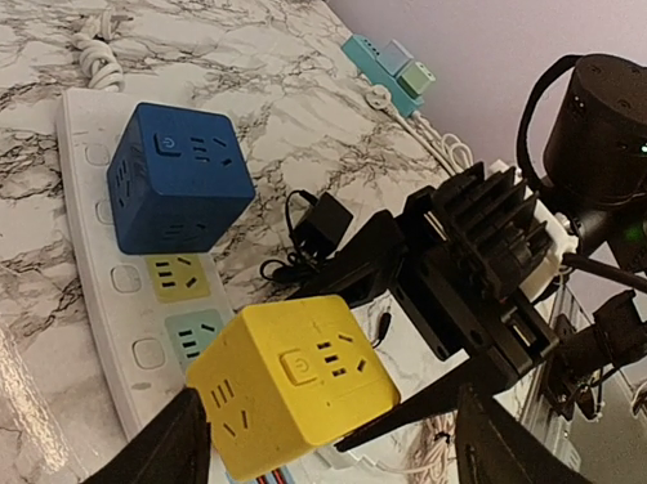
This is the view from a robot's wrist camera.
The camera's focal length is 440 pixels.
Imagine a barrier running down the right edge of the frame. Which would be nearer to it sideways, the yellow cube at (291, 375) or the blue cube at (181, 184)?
the yellow cube
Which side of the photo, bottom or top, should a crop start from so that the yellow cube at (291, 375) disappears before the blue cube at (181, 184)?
bottom
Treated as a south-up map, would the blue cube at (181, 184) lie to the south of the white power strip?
yes
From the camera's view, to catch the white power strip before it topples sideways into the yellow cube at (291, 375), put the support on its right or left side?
right
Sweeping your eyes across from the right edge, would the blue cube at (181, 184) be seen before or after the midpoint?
after
